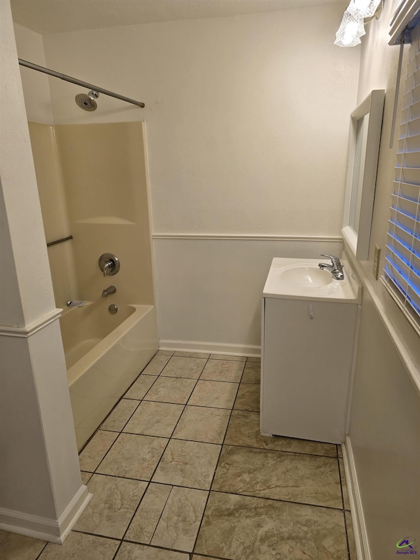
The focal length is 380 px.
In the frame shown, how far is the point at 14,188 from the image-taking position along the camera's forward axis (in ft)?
3.97

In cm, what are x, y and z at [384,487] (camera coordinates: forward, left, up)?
(117, -54, -64)

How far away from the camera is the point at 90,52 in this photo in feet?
8.45

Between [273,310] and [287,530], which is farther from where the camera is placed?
[273,310]

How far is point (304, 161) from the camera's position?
8.19ft

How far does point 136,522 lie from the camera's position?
62.9 inches

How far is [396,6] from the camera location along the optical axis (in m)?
1.25

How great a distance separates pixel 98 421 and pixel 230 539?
1034 millimetres

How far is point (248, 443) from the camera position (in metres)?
2.03

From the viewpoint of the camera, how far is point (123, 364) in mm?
2477

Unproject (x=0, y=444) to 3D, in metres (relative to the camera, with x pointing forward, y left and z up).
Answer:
(1.49, 0.82, -0.64)

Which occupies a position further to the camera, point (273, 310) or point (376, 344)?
point (273, 310)

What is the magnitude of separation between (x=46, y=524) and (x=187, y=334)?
5.55 feet

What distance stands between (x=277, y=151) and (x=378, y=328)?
154cm

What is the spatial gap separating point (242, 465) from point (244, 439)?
185 mm

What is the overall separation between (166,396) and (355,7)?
2264mm

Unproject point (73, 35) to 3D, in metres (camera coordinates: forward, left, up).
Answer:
(2.57, 0.92, 1.65)

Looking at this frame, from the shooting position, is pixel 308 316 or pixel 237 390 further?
pixel 237 390

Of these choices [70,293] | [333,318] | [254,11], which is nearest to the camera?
[333,318]

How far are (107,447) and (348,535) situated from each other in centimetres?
123

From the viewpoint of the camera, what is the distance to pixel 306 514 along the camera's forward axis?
5.25 ft

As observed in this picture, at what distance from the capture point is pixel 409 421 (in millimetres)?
951

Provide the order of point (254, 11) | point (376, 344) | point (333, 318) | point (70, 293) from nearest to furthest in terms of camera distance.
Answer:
point (376, 344) < point (333, 318) < point (254, 11) < point (70, 293)
